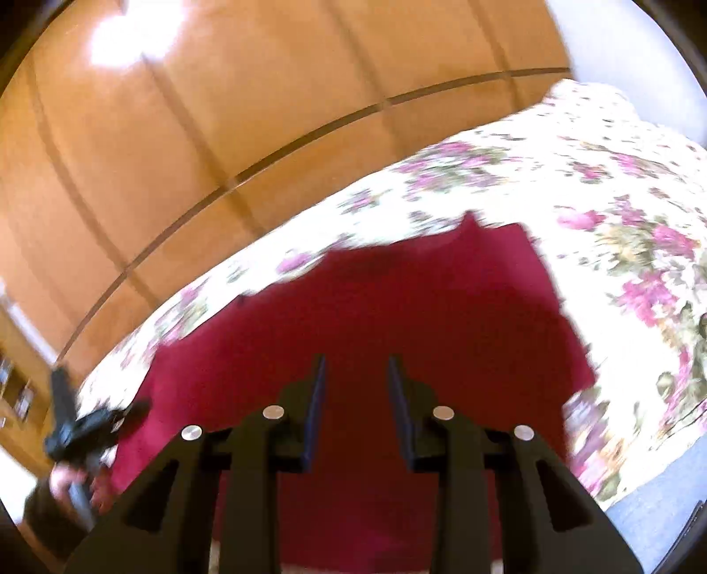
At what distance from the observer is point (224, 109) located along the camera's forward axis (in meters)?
0.421

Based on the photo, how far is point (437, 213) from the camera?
311 mm

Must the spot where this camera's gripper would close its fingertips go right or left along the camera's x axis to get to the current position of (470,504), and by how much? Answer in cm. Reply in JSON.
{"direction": "right", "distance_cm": 2.5}

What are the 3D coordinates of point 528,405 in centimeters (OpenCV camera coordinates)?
(8.8, 5.5, 10.7)

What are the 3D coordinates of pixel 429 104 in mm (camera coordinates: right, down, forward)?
(176, -442, 497)

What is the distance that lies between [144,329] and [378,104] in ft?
2.388

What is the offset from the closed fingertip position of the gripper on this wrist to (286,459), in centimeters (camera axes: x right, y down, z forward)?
(-1.9, 0.8, -6.7)

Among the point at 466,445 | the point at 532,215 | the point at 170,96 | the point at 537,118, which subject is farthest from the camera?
the point at 537,118

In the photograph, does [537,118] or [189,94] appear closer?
[189,94]

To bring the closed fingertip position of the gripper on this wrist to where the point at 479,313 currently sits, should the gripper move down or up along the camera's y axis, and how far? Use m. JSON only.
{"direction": "up", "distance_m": 0.026}

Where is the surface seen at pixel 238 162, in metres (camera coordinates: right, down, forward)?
(-0.245, -0.286, 0.495)

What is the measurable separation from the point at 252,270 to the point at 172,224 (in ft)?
1.076

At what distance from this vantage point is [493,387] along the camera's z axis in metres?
0.121

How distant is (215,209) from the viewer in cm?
53.7

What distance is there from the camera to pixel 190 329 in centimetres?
37.8

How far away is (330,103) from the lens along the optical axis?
0.466 m

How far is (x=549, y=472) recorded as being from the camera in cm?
4.6

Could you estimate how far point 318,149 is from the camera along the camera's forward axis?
51.9 cm

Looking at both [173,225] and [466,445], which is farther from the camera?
[173,225]

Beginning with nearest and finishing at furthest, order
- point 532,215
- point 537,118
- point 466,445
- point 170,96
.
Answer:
point 466,445 → point 532,215 → point 170,96 → point 537,118

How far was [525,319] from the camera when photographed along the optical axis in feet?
0.446

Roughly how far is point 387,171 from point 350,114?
16.5 centimetres

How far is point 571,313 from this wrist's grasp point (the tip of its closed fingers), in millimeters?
148

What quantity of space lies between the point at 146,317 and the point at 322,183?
63.0cm

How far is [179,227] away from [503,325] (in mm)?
663

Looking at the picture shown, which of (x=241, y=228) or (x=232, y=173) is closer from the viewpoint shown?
(x=232, y=173)

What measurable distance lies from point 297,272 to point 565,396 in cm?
31.1
